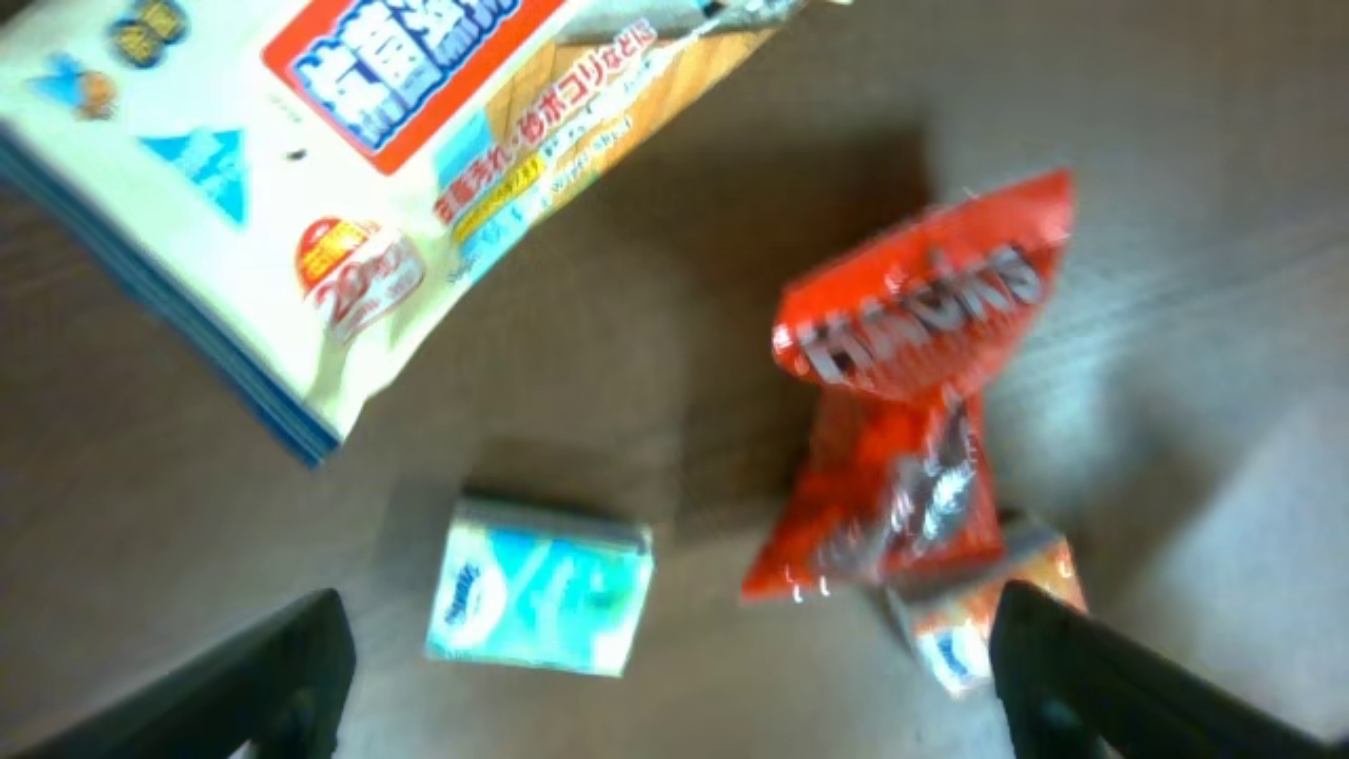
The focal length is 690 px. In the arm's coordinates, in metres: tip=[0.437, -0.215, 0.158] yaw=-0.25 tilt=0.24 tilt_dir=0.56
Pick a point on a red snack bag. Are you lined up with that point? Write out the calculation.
Red snack bag: pixel (901, 325)
Where the gripper would land: (597, 348)
Error right in the image ≈ 0.094 m
Error up in the image ≈ 0.017 m
Image right, in the arm's axes = (cos(yaw), sin(yaw)) = (cos(-0.25), sin(-0.25)) = (0.969, -0.247)
Image up, in the arm's axes = (-sin(yaw), cos(yaw)) = (0.247, 0.969)
Move = error right × image right + error up × image up = 0.094 × (0.969, -0.247) + 0.017 × (0.247, 0.969) = (0.095, -0.007) m
Goal = tip + move = (0.437, -0.215) + (0.095, -0.007) = (0.532, -0.222) m
Length of the move = √(0.095² + (-0.007)²) = 0.095 m
Lined up (within 0.02 m)? 0.095 ≥ 0.02, so no
